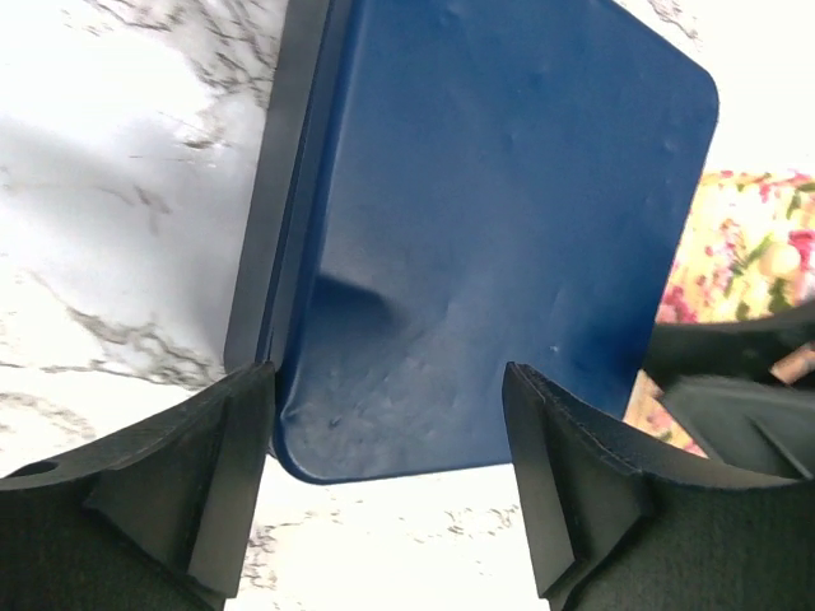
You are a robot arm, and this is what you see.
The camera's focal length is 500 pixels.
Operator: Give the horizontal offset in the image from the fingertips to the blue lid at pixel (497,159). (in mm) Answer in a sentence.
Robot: The lateral shift required before the jaws line up with the blue lid at pixel (497,159) is 36 mm right.
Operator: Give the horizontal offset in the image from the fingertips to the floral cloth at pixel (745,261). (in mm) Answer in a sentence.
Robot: The lateral shift required before the jaws line up with the floral cloth at pixel (745,261) is 260 mm right.
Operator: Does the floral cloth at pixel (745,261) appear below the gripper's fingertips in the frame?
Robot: No.
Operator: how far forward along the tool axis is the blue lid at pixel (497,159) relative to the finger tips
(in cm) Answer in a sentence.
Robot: The forward offset of the blue lid at pixel (497,159) from the gripper's fingertips along the tool axis is 6.7 cm.
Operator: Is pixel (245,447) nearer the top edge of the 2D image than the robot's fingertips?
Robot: No.
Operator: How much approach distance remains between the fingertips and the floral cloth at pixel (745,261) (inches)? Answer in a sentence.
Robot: Only counting the approach direction, the floral cloth at pixel (745,261) is forward of the fingertip plane by 7.4 in.
